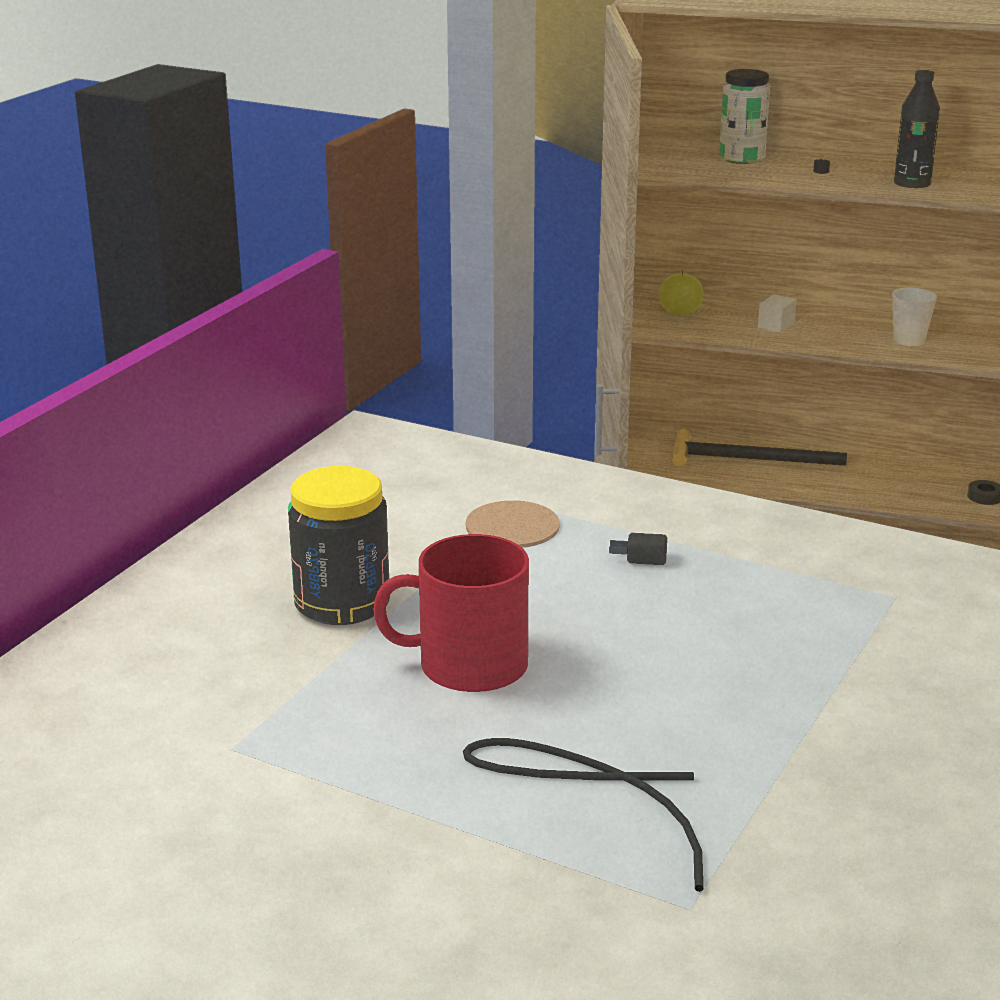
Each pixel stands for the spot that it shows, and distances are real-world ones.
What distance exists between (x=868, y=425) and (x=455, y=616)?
200.7 cm

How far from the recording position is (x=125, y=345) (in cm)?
419.3

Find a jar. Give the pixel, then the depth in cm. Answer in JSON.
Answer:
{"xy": [338, 544], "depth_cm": 138.1}

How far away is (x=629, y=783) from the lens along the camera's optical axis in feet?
4.016

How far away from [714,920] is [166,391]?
73.1cm

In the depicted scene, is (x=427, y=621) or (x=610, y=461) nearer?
(x=427, y=621)

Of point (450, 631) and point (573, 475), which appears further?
point (573, 475)

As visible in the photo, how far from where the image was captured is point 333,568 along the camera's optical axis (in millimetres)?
1391

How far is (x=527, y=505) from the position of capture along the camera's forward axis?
63.37 inches

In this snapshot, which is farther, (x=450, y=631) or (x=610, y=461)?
(x=610, y=461)

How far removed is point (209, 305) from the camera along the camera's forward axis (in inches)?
166.92

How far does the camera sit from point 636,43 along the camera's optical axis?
290.0 cm

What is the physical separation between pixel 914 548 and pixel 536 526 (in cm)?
34.8

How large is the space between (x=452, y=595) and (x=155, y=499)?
393mm

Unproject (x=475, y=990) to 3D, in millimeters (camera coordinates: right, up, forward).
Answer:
(-15, -304, 1039)

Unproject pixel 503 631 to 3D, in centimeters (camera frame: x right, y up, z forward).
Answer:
(0.3, -10.3, 131.5)

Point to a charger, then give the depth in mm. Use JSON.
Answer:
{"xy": [642, 548], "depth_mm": 1502}

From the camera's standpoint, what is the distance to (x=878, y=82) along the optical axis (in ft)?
9.439

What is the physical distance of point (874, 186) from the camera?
2.792m
